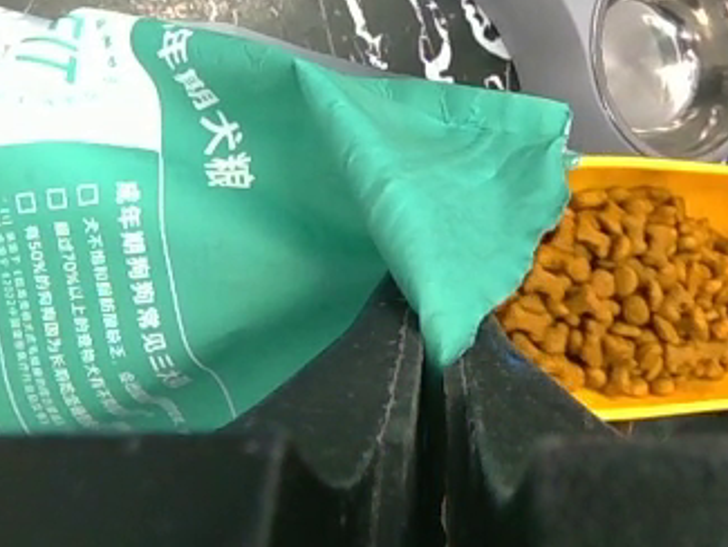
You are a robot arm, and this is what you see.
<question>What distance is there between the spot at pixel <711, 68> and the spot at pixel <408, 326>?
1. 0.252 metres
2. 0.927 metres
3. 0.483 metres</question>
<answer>3</answer>
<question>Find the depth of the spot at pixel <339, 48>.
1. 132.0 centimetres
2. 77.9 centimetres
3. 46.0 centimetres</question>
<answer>3</answer>
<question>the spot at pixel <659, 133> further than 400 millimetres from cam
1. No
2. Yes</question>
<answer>2</answer>
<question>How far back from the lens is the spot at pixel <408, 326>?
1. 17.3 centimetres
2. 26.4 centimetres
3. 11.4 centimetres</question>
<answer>3</answer>
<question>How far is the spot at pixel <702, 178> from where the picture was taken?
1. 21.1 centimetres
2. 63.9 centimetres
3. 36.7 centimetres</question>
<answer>1</answer>
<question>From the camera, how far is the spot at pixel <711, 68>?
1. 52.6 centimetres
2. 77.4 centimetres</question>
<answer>1</answer>
